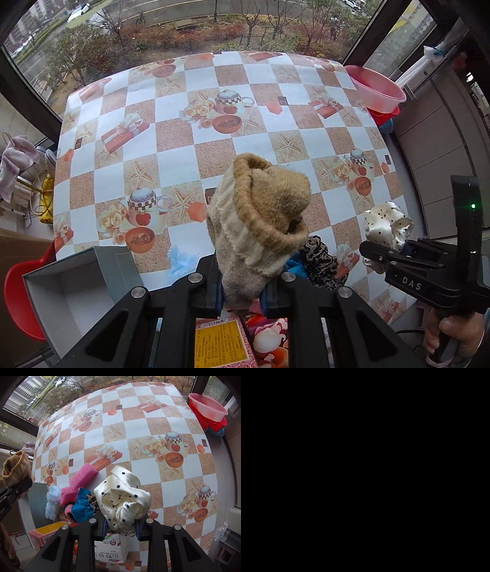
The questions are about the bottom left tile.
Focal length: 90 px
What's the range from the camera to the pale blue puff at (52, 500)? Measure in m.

0.203 meters

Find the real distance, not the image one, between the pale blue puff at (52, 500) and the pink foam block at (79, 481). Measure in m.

0.113 meters

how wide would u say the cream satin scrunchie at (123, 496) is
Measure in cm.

5.3 centimeters

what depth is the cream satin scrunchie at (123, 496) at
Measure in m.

0.081 meters

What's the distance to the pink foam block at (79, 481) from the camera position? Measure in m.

0.203 meters

